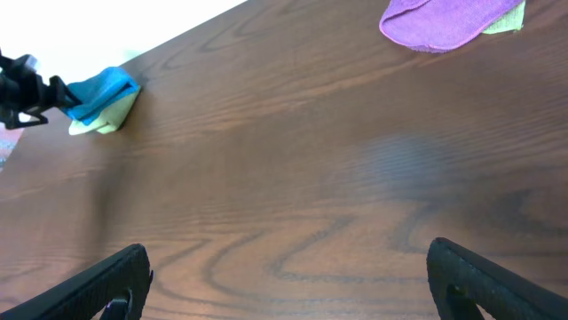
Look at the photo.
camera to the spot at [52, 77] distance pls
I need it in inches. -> 21.8 in
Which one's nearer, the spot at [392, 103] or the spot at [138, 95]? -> The spot at [392, 103]
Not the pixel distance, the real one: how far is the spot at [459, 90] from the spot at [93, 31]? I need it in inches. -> 32.2 in
